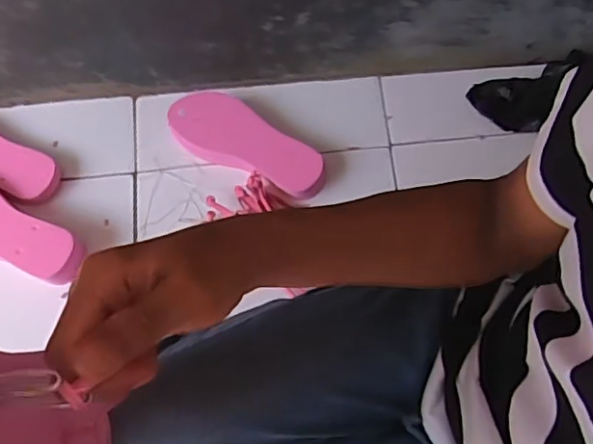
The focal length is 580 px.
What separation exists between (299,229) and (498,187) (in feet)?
0.585

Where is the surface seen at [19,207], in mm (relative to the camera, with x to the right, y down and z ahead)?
(-400, -21, 851)

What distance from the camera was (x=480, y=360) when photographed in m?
0.464

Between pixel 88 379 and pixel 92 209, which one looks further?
pixel 92 209

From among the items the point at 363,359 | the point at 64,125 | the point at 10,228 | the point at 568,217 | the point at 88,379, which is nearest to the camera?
the point at 88,379

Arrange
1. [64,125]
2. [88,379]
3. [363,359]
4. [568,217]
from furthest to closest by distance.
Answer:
[64,125]
[363,359]
[568,217]
[88,379]

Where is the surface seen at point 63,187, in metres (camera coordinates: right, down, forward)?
(-0.351, -0.052, 0.885)

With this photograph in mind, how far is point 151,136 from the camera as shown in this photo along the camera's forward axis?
908 millimetres

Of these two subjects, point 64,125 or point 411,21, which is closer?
point 411,21

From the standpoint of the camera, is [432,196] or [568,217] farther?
[432,196]

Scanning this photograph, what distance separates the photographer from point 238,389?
1.443 feet

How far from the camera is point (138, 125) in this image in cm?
91.6

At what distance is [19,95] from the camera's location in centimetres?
92.8

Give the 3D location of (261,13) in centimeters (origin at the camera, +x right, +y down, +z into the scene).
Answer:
(-4.7, -28.3, 79.5)

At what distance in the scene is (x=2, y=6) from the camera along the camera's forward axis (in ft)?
2.479

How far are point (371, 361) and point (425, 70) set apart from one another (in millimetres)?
584

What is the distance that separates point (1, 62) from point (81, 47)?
12.6 cm

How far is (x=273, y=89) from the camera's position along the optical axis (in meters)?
0.918

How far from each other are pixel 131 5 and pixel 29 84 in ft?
0.822

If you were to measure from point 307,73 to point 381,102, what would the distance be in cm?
12.6

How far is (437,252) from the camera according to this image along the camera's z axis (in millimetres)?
410

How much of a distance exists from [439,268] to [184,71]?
609mm

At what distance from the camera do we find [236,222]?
1.102 feet
